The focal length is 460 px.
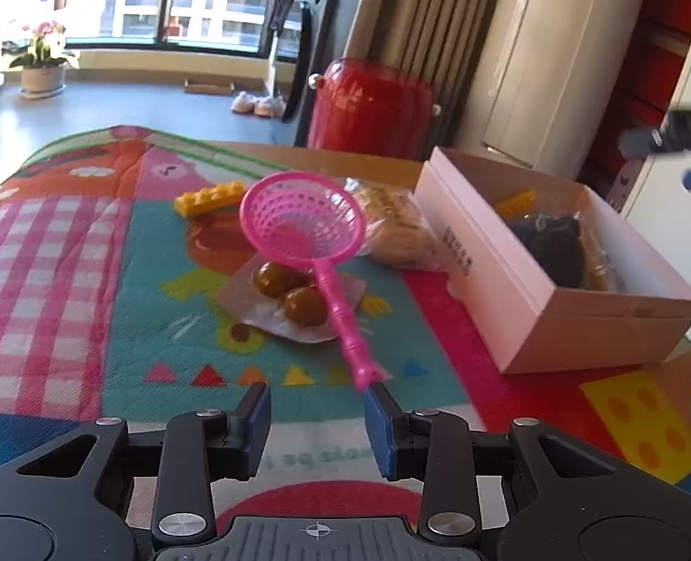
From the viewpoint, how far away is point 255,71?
2.45m

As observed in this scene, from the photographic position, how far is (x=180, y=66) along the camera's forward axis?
2.32 m

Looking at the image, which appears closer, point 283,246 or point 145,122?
point 283,246

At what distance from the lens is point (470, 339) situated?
0.29 m

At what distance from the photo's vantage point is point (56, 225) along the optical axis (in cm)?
25.9

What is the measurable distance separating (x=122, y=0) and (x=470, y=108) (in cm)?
228.9

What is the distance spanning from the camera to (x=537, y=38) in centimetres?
82.2

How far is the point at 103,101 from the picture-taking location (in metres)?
1.93

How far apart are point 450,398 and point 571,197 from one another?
30.3cm

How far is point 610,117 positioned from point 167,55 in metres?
2.29

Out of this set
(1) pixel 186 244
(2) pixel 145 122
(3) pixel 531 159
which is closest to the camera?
(1) pixel 186 244

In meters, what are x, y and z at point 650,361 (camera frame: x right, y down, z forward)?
(0.253, 0.066, 0.312)

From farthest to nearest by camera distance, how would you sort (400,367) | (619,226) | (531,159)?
(531,159) → (619,226) → (400,367)

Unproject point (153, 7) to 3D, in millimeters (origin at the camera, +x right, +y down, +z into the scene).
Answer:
(-1114, -1627, 2178)

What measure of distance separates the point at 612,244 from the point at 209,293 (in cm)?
37.3

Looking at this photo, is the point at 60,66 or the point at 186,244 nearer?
the point at 186,244

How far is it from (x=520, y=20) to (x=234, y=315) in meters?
0.94

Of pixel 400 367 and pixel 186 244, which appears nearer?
pixel 400 367

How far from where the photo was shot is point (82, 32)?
2.11m

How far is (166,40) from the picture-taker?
7.563 feet

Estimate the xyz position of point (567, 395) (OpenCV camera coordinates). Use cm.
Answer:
(14.4, 7.4, 26.4)

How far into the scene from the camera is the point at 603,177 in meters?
1.10

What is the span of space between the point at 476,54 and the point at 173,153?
3.044 ft
